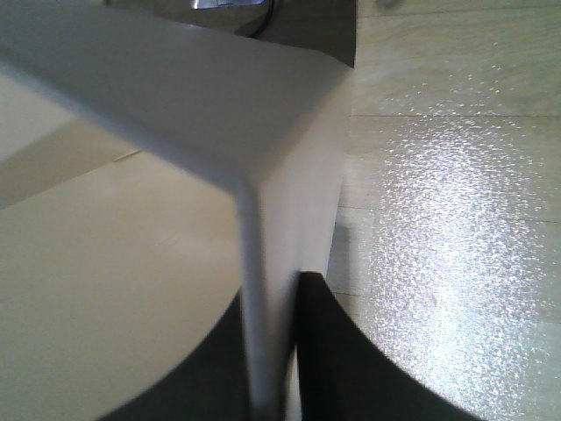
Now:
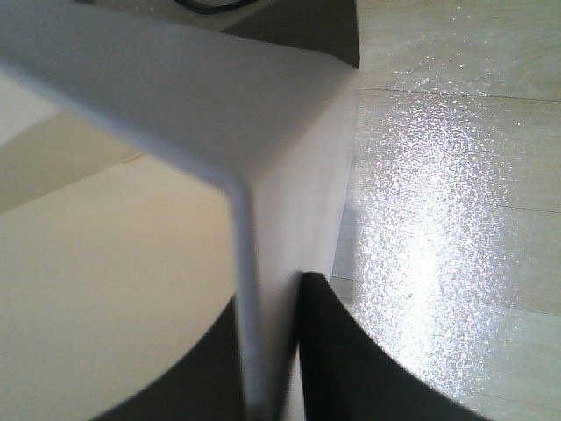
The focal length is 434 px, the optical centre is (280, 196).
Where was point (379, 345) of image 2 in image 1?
[396, 361]
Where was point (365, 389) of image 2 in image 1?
on the gripper
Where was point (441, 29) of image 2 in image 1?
[425, 54]
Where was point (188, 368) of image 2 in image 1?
on the gripper
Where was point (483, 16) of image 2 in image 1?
[463, 39]
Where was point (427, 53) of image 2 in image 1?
[414, 78]
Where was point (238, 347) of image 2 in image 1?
on the gripper
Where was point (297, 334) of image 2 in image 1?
on the gripper
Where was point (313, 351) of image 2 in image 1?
on the gripper
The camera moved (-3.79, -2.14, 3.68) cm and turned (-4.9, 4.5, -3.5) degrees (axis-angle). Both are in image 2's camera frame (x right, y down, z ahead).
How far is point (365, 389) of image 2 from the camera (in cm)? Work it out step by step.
Match in image 1: it moves with the camera, so can't triangulate
Depth by eye ≈ 6.7 cm
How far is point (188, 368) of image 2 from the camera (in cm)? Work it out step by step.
Match in image 1: it moves with the camera, so can't triangulate
Depth by eye ≈ 7.6 cm
